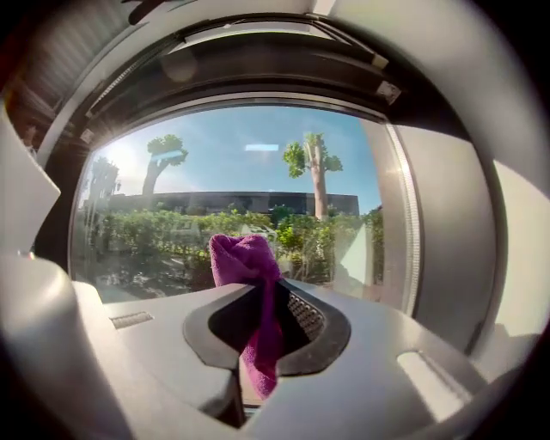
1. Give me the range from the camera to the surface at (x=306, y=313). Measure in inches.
2.7 inches
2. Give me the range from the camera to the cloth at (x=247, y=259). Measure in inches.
4.2 inches
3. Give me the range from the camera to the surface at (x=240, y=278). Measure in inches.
3.9 inches
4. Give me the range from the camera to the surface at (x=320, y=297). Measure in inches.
2.9 inches
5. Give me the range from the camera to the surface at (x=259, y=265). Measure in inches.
4.1 inches
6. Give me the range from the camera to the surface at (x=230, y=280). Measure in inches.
3.9 inches
